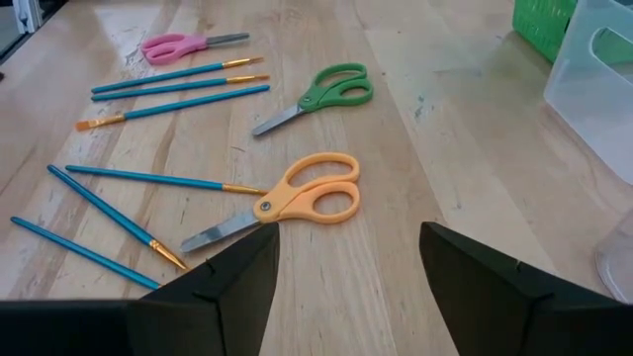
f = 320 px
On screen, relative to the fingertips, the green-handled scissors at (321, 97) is higher.
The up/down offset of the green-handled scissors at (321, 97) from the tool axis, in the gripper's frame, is 1 inch up.
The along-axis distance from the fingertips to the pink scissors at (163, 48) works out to 11 inches.
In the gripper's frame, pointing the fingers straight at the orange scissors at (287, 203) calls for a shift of 1 inch to the left and 1 inch down.
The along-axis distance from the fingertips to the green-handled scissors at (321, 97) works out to 7 inches.
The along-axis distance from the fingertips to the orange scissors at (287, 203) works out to 3 inches.
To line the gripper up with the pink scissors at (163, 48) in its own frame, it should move 7 inches to the left and 3 inches up.
